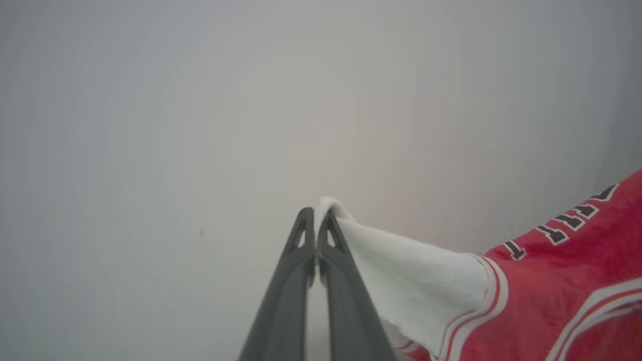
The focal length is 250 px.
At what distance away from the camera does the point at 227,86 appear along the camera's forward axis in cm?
36.2

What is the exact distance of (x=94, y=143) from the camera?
332mm

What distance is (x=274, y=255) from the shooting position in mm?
328

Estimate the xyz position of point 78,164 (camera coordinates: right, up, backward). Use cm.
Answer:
(-33.6, 1.1, -32.7)

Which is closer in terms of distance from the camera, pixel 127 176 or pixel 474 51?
pixel 127 176

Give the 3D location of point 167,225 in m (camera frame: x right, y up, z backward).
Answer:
(-0.216, -0.075, -0.342)

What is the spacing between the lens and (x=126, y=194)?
1.115ft

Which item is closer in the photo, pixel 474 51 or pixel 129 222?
pixel 129 222

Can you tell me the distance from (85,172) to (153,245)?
0.138 meters

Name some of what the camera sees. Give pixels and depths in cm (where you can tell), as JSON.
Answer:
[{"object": "white sleeve", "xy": [416, 265]}, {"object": "plain pale wall", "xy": [175, 125], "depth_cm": 35.5}]

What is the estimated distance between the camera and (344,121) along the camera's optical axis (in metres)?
0.400

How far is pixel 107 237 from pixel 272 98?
0.306m

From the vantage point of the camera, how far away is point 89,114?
329 mm

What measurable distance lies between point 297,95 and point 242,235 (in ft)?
0.735

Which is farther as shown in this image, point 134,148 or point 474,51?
point 474,51

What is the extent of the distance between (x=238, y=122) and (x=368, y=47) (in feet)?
0.801

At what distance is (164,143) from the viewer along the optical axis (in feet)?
1.157

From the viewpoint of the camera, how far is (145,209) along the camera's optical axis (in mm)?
341
